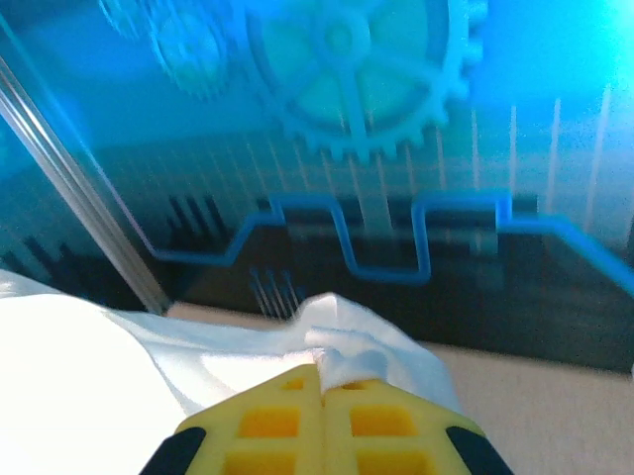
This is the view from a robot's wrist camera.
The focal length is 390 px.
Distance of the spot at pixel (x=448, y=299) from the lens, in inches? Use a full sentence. In this image, the depth of the spot at pixel (x=448, y=299) is roughly 22.6 inches.
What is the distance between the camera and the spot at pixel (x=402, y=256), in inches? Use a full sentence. The spot at pixel (x=402, y=256) appears at a camera distance of 22.0 inches.
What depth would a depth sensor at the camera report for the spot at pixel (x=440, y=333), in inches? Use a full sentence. Looking through the camera, the spot at pixel (x=440, y=333) is about 24.6 inches away.
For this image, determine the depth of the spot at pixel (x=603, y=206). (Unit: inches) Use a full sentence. The spot at pixel (x=603, y=206) has a depth from the camera of 15.8 inches.
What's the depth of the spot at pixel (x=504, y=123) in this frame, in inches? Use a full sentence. The photo places the spot at pixel (x=504, y=123) at a depth of 15.5 inches.
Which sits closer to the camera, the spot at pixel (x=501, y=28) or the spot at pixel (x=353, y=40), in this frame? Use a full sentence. Depth-wise, of the spot at pixel (x=501, y=28) and the spot at pixel (x=353, y=40), the nearer is the spot at pixel (x=501, y=28).
